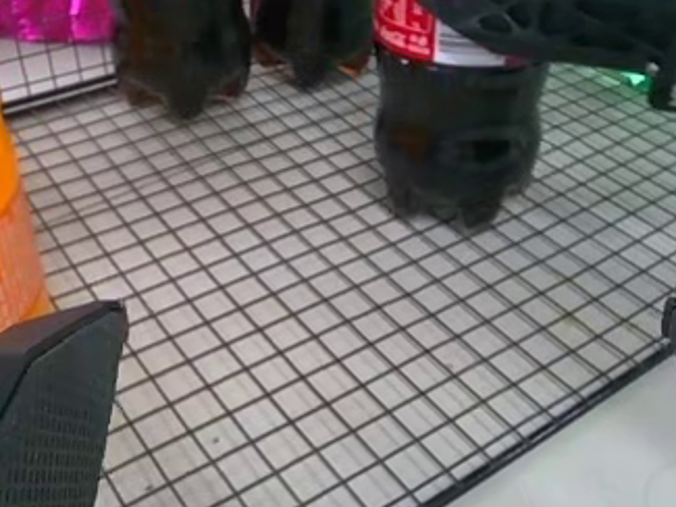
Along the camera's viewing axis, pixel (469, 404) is 23.9 centimeters out.
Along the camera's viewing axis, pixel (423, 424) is 23.3 centimeters out.
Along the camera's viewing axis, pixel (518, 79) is 26.3 centimeters out.
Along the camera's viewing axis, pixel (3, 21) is 40.3 centimeters out.
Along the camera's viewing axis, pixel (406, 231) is 30.2 centimeters out.
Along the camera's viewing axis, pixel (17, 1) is 39.7 centimeters out.
